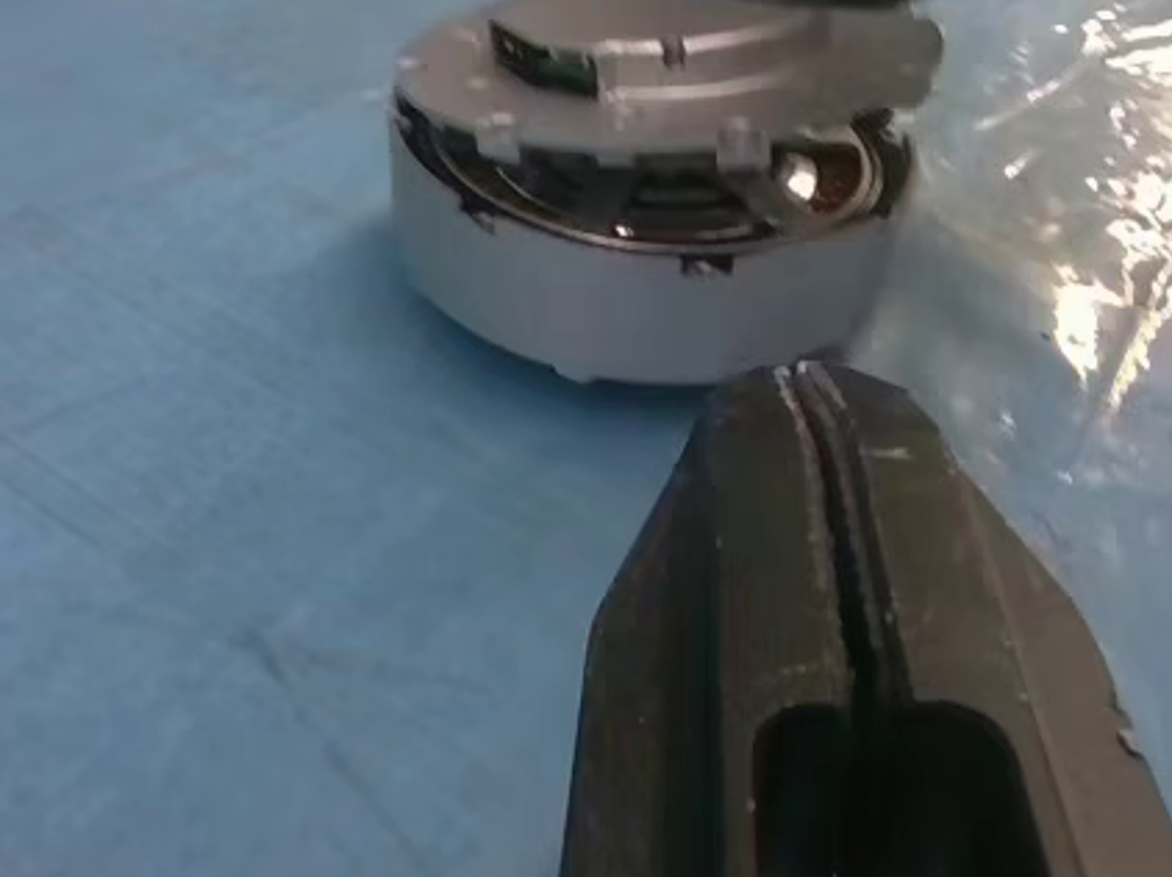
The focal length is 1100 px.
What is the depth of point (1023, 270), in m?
0.221
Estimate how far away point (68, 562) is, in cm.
14.0
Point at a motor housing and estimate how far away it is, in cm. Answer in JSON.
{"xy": [631, 259], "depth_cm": 15.7}
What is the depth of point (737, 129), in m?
0.160
